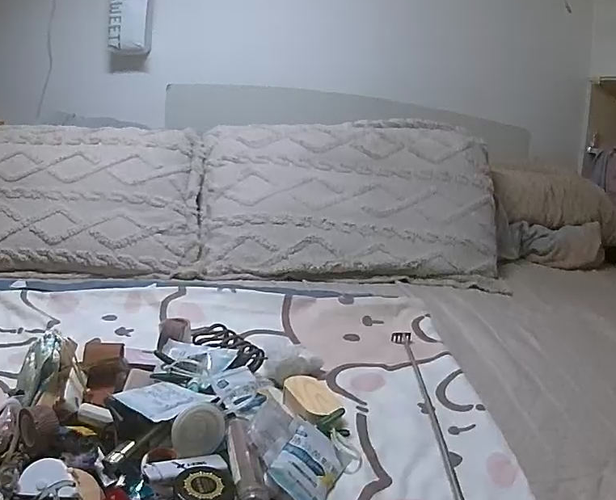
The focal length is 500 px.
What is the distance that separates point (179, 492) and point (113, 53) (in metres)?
1.413

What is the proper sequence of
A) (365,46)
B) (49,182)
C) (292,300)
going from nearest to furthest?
(292,300), (49,182), (365,46)

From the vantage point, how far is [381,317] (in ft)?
2.521

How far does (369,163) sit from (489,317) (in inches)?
16.94

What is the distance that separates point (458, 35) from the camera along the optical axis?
1.450 meters

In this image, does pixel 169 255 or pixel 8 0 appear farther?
pixel 8 0

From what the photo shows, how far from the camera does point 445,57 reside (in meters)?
1.470

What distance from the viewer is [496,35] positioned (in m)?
1.453

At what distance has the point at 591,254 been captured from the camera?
4.060ft

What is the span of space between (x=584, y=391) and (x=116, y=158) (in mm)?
991

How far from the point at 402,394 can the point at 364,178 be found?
622 millimetres

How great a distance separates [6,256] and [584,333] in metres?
1.143

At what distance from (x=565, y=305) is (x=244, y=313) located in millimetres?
692

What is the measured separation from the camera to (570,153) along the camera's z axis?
156.5 cm

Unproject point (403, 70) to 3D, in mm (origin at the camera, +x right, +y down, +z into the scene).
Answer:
(296, -569, 1475)

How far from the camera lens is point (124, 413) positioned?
0.396 m

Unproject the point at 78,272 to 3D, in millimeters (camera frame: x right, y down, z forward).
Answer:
(-461, 29, 943)

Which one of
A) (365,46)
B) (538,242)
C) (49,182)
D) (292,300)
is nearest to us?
(292,300)

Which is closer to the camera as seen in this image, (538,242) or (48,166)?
(48,166)

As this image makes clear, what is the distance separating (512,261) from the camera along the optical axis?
1251 millimetres

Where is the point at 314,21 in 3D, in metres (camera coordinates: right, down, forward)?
(0.028, -0.704, 1.413)

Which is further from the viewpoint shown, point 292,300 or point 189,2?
point 189,2

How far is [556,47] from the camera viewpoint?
1.466 metres
